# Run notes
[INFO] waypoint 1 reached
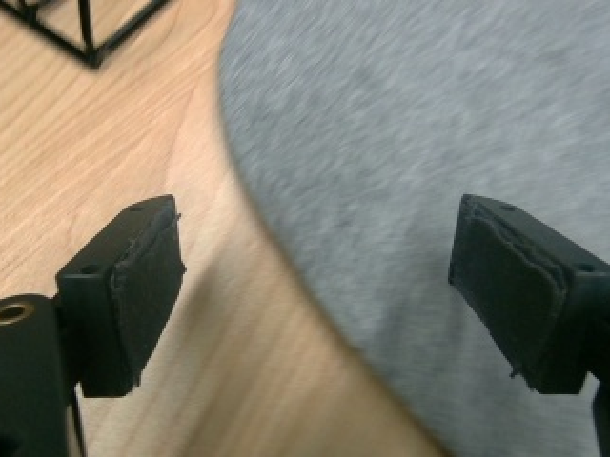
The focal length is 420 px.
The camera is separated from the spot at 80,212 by 11.8cm.
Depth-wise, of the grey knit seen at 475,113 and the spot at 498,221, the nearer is the spot at 498,221.
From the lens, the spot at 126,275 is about 6.7cm away.
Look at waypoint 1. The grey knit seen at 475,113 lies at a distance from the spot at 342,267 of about 6.9cm.
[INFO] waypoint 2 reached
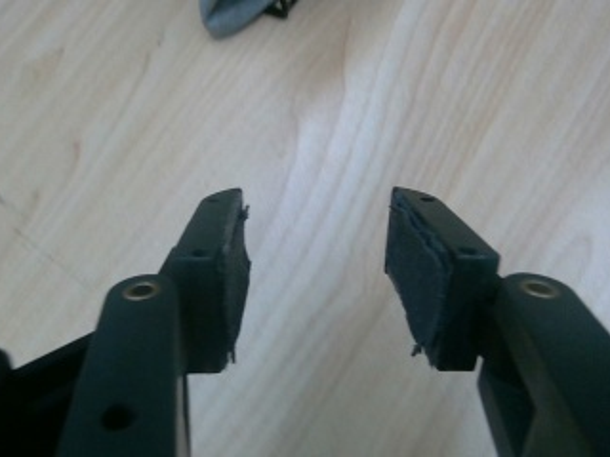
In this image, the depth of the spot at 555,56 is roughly 18.1cm.
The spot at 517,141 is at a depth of 17.1cm.
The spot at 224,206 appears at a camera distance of 10.0cm.
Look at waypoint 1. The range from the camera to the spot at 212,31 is 14.6cm.
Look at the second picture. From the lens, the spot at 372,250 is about 16.6cm away.
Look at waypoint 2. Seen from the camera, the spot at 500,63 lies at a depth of 18.6cm.
